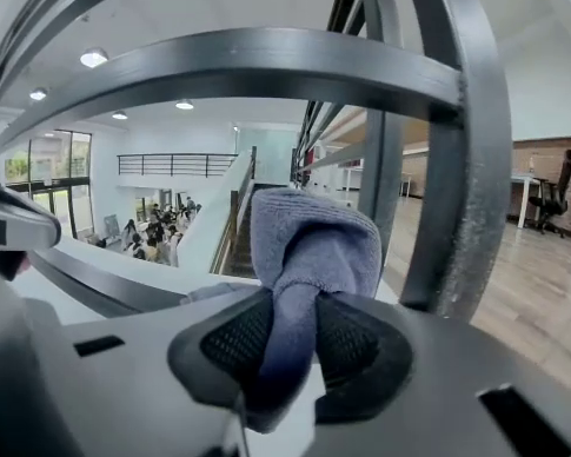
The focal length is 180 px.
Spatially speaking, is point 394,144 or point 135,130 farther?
point 135,130

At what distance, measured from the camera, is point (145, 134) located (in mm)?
5901

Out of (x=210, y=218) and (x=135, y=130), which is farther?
(x=135, y=130)

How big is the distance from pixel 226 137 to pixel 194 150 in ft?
4.598

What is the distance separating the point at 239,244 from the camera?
4.553m

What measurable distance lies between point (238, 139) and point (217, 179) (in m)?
2.419

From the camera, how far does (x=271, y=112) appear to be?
5.526 metres

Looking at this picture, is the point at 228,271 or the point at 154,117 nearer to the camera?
the point at 228,271

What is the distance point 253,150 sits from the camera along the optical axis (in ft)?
19.169

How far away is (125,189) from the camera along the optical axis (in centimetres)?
695.8

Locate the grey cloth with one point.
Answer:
(312, 240)

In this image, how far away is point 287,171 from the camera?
754.0 cm

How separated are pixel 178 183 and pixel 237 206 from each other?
3.771 m

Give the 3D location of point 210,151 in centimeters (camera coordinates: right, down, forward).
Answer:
(-295.7, -292.0, 621.8)

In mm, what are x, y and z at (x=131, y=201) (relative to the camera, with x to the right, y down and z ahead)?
(-7913, -1100, 7495)

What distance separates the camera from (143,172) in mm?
6263

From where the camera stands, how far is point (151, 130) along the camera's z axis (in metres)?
5.858

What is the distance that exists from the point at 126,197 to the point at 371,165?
10.663m
